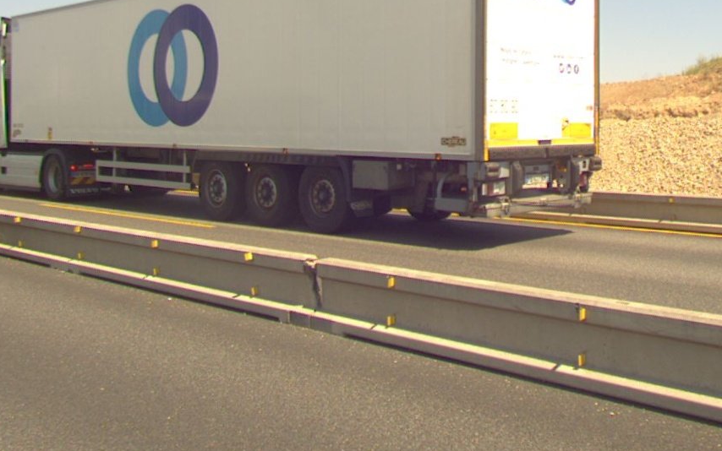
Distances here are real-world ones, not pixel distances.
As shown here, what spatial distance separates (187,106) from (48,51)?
5302 millimetres

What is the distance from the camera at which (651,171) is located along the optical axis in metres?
10.6

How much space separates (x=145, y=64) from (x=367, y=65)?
18.7ft

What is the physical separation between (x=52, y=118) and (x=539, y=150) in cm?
1208

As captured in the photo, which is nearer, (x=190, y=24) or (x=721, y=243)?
(x=721, y=243)

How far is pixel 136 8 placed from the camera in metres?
15.1

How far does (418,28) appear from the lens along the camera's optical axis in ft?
33.4

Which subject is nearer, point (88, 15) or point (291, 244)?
point (291, 244)

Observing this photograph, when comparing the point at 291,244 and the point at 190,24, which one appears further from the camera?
the point at 190,24

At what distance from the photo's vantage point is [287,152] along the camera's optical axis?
1226cm

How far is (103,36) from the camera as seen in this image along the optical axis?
1607cm

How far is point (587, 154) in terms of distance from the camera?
9571 mm

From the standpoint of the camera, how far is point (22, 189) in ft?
62.5

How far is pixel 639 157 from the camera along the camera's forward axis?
1049 centimetres

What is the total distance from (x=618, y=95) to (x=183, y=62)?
7398mm

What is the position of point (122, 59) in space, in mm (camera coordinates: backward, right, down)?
(-15521, -4318, -2935)

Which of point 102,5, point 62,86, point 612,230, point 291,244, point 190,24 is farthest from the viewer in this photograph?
point 62,86

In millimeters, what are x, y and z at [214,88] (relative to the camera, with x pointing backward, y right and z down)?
(-13496, -2325, -2116)

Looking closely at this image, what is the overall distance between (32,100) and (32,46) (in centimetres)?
111

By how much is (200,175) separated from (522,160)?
6.48m

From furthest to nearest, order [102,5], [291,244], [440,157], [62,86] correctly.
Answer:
[62,86] → [102,5] → [291,244] → [440,157]

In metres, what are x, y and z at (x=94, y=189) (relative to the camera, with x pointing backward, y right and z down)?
(-16.98, -5.15, -0.71)

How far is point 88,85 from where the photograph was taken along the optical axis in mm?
16531
